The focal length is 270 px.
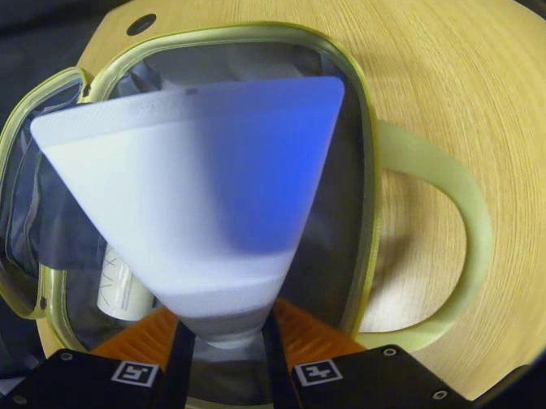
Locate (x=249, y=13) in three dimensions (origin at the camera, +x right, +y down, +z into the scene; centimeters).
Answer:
(-1.4, -24.9, 22.3)

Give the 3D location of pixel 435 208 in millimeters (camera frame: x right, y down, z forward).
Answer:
(122, 6, 165)

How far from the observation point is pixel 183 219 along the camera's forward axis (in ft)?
0.181

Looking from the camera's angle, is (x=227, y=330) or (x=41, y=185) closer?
(x=227, y=330)

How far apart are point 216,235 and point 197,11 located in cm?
35.2

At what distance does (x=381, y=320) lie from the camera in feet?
0.524

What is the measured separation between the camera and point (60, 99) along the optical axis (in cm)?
19.9

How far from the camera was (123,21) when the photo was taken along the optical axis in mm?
277

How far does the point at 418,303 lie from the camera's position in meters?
0.156

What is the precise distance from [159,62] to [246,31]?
89 millimetres

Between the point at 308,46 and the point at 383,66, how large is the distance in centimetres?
9.7

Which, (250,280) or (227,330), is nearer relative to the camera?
(250,280)

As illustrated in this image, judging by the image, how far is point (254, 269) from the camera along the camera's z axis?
2.98 inches

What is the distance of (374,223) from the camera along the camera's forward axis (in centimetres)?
10.5

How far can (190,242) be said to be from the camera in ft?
0.199

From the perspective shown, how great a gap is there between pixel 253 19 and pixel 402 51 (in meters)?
0.166

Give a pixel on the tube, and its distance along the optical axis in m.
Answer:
(197, 195), 0.052 m

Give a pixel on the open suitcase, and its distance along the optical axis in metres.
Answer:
(368, 153), 0.114 metres

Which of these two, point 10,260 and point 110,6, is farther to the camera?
point 110,6
